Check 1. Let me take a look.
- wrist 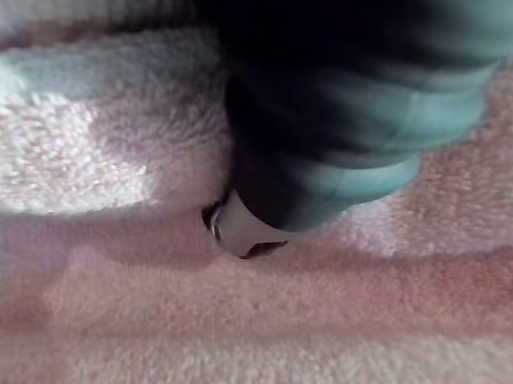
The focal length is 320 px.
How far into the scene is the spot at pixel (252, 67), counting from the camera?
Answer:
Approx. 73 millimetres.
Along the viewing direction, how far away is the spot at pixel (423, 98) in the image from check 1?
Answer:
Approx. 67 millimetres.
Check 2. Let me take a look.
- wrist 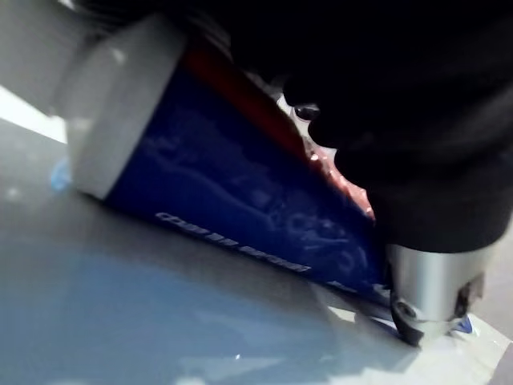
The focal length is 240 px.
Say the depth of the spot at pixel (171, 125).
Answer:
Approx. 66 millimetres.
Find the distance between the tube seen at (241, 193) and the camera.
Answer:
Approx. 83 millimetres.
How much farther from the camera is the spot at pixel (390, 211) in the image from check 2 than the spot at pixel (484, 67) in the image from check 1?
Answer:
34 millimetres.
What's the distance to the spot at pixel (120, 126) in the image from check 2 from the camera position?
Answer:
Approx. 62 millimetres.
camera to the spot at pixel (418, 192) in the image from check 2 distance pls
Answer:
Approx. 85 millimetres.
